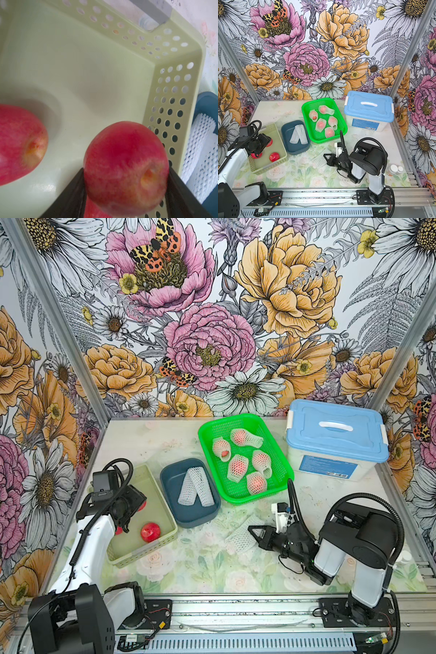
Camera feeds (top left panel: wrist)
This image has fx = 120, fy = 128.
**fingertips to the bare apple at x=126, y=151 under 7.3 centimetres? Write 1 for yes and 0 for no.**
1

